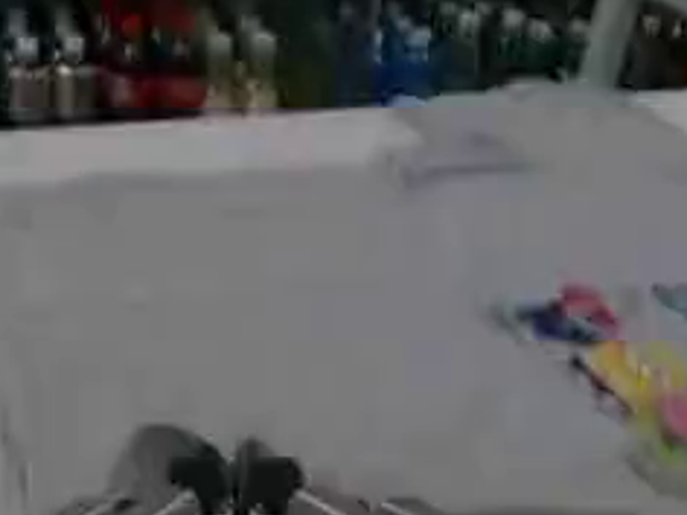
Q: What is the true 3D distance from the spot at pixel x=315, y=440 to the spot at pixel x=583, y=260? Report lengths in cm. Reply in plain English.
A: They're about 22.2 cm apart.
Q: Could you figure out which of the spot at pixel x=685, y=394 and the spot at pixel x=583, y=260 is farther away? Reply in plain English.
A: The spot at pixel x=583, y=260 is further away.
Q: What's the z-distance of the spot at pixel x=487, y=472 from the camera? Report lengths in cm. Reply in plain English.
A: 38.8 cm, roughly.
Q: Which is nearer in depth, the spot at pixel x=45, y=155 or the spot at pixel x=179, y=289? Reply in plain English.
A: Going with the spot at pixel x=179, y=289.
